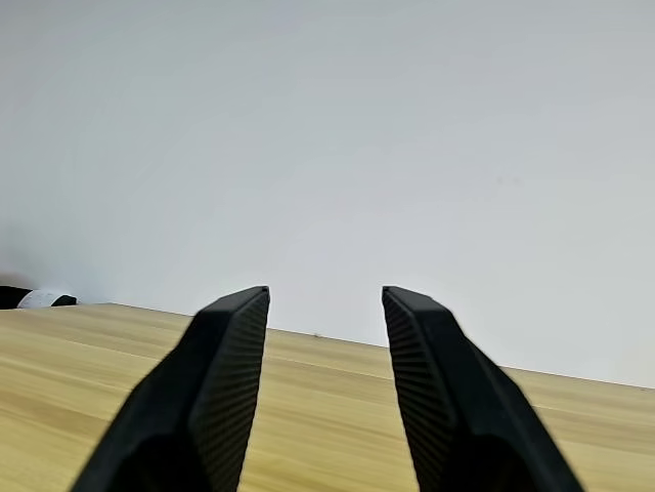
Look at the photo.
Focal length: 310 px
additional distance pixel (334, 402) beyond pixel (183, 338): 333 millimeters.
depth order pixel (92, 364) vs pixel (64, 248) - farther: Pixel (64, 248).
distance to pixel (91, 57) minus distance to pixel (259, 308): 714 millimeters.
